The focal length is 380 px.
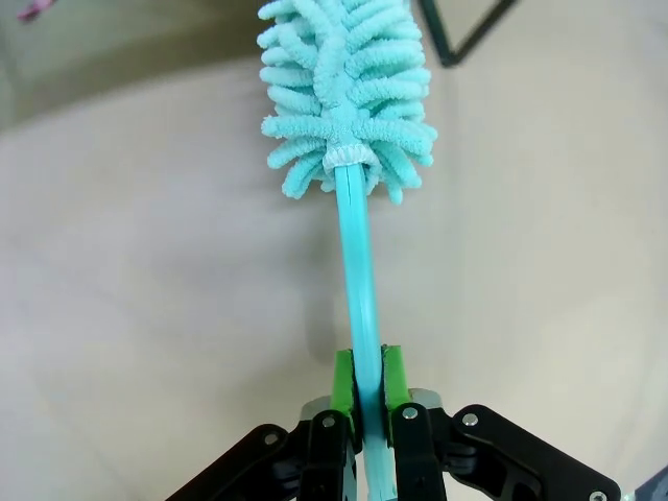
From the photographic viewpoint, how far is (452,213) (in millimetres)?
219

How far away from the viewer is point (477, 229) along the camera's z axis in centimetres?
22.2

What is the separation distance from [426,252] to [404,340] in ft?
0.175

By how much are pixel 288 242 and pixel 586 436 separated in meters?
0.282

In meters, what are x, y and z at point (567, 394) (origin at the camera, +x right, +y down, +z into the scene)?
(0.172, 0.103, 0.236)

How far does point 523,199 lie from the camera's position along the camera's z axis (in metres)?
0.227

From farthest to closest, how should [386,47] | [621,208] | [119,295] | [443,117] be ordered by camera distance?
[621,208]
[443,117]
[119,295]
[386,47]

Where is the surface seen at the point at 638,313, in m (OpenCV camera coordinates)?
(0.255, 0.048, 0.248)

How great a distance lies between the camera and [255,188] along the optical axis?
20.2 centimetres

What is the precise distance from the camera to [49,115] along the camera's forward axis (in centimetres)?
18.0

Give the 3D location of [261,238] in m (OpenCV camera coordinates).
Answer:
(-0.042, -0.010, 0.203)

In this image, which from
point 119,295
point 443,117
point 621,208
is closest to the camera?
point 119,295

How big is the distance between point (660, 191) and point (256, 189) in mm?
343

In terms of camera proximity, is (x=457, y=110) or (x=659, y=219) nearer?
(x=457, y=110)

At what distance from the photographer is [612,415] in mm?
246

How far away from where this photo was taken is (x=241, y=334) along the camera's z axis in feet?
0.664

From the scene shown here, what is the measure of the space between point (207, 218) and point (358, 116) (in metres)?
0.109

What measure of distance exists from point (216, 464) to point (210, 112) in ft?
0.595

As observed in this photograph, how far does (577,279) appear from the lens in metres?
0.235

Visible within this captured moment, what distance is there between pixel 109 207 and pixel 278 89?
12.7cm

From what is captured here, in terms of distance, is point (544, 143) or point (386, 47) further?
point (544, 143)

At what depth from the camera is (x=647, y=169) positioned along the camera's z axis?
24.9 centimetres

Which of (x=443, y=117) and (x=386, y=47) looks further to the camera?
(x=443, y=117)
